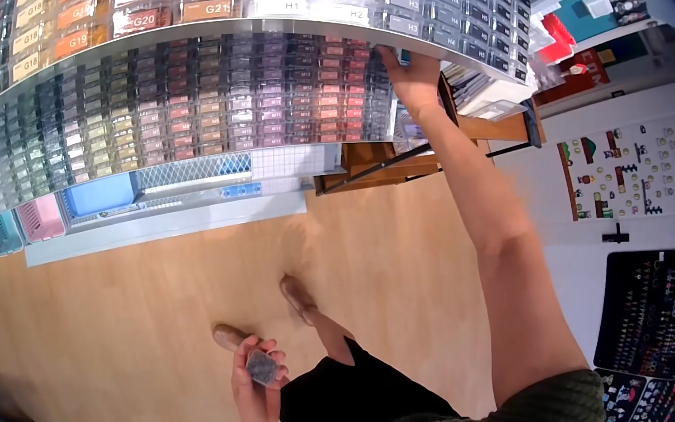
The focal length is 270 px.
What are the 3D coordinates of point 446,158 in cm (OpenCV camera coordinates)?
(14.1, -6.9, 33.0)

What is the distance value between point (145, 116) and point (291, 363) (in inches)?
41.84

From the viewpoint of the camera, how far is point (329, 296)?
1.20 meters

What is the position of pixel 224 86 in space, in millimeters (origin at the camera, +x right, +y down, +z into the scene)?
(-151, -172, 320)

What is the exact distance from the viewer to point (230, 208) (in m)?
1.03

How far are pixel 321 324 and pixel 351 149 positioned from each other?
63.5 centimetres

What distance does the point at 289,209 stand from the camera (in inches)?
45.09

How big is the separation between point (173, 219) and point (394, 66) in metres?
0.99

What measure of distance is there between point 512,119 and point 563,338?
0.60 metres

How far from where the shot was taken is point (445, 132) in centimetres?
32.9

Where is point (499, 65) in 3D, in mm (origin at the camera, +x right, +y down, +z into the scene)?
(168, -153, 214)

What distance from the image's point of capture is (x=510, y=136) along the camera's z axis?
56.0 cm

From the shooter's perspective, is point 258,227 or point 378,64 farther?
point 258,227

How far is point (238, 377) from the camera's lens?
28.6 cm

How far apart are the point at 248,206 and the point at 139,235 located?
0.49m

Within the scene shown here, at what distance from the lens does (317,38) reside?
341 millimetres

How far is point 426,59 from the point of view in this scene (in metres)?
0.32

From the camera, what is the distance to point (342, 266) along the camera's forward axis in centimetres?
124.7

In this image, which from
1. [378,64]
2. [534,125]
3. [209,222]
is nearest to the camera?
[378,64]

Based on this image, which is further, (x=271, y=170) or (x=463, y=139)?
(x=271, y=170)

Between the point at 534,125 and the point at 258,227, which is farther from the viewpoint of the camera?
the point at 258,227

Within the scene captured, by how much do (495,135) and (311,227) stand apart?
0.86 metres

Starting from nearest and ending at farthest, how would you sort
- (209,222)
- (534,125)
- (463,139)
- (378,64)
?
(463,139), (378,64), (534,125), (209,222)
